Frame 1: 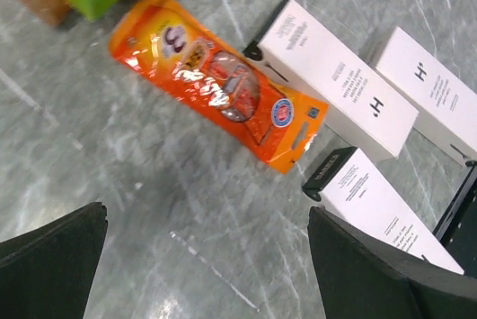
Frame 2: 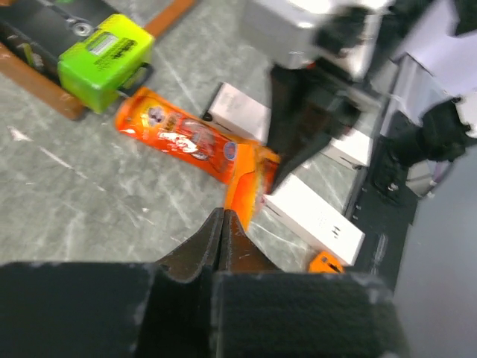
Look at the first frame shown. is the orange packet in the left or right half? left
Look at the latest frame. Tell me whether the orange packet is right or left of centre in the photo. left
